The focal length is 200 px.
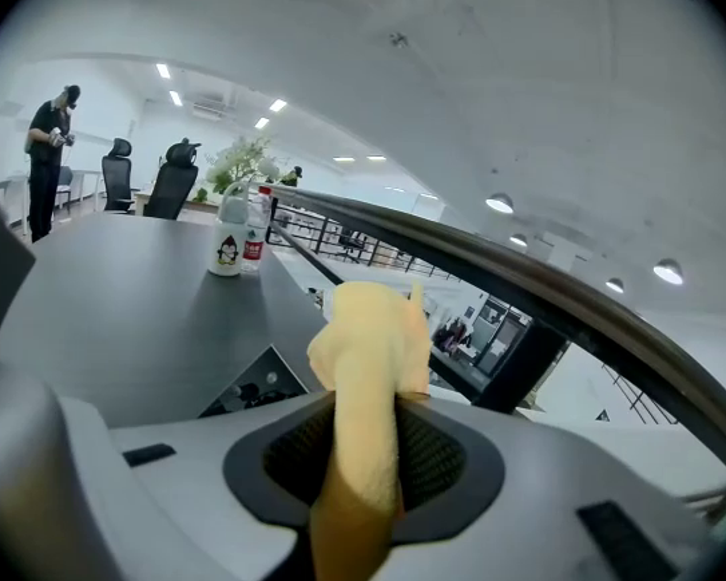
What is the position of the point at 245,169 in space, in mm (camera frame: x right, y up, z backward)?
(-280, 288, -398)

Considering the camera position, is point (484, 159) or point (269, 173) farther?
point (484, 159)

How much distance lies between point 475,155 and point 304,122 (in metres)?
4.866

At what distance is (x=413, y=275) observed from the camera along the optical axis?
17.778 feet

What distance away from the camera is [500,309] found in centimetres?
665.4

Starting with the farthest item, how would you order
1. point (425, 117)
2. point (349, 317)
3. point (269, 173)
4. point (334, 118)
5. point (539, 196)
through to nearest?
point (539, 196) → point (425, 117) → point (334, 118) → point (269, 173) → point (349, 317)

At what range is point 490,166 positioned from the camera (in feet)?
11.570

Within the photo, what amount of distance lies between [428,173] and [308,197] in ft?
12.769

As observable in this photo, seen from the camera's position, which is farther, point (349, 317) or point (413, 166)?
point (413, 166)

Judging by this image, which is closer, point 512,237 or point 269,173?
point 269,173

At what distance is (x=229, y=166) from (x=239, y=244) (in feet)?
0.628

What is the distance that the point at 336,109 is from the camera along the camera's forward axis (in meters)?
2.292

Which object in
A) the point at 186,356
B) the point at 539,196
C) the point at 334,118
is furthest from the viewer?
the point at 539,196

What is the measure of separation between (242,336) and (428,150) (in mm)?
4260

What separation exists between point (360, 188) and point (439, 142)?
3.867m

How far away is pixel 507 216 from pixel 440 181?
287.5cm

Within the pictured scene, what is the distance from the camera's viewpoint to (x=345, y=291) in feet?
0.400

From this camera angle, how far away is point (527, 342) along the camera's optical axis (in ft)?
0.804

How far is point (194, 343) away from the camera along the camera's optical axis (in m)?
0.241

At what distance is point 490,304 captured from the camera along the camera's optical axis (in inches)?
273.69

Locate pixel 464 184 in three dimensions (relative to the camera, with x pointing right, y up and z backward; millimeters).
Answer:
(2417, 2544, -4175)

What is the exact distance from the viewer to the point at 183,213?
1.206 m

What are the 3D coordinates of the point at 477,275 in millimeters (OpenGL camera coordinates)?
(186, 25, -299)
